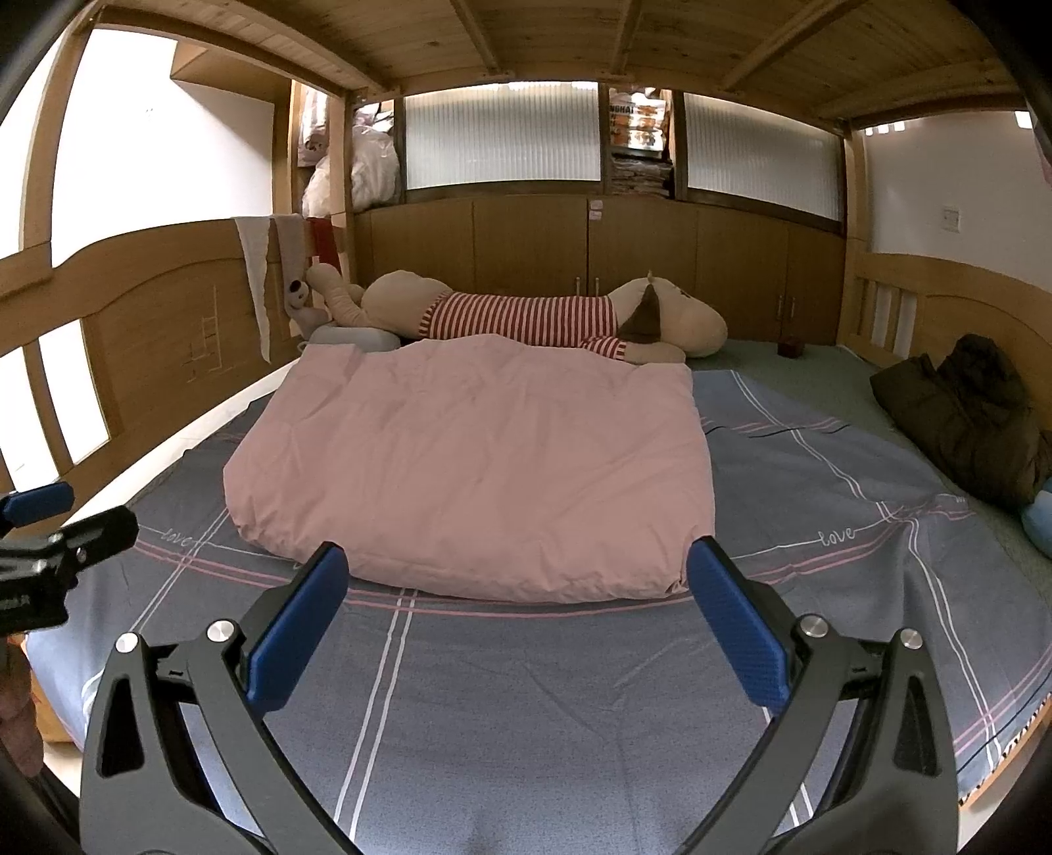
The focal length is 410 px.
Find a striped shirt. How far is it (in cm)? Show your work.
Position in the image: (546, 321)
Opposite edges: (428, 308), (617, 328)
Apparent size = sqrt((617 - 428)^2 + (328 - 308)^2) = 190 px
True size: about 51.2 cm
Distance from the camera = focal length * true size / apparent size = 410 * 51.2 / 190 = 110.5 cm
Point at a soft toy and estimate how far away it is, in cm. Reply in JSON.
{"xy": [644, 321], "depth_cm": 97.1}
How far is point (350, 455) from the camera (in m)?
0.395
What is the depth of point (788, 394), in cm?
80.2
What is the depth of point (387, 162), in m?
1.143
